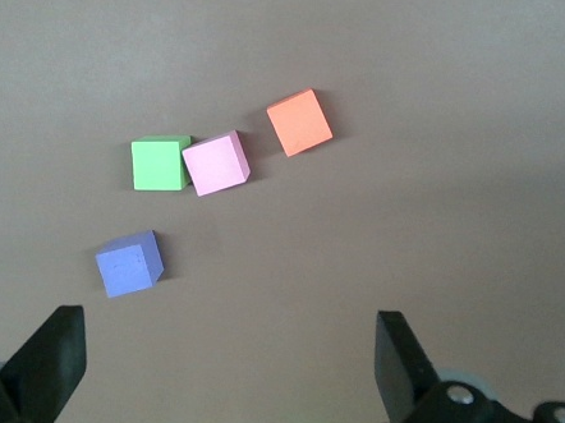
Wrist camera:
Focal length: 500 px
From the camera's view, which way, left or right, would the gripper need to slide to meet the orange block at pixel (297,116)? -> right
Is the gripper's right side, from the camera's view, the side facing the pink block at pixel (216,161)? -> no
